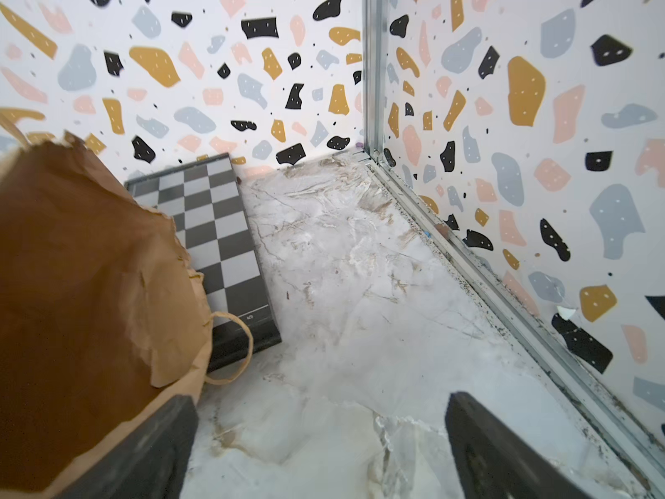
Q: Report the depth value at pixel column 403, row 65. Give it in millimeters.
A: 432 mm, roughly.
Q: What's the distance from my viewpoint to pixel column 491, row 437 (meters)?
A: Pixel column 491, row 437 sits about 0.074 m away.
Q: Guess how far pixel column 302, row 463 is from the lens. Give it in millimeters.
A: Roughly 223 mm from the viewpoint.
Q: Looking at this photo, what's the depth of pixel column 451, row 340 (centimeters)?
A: Roughly 28.1 cm from the viewpoint.
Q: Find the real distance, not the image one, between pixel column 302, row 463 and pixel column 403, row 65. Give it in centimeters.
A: Somewhere around 49.1 cm.
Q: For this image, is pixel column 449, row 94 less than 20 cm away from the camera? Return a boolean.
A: false
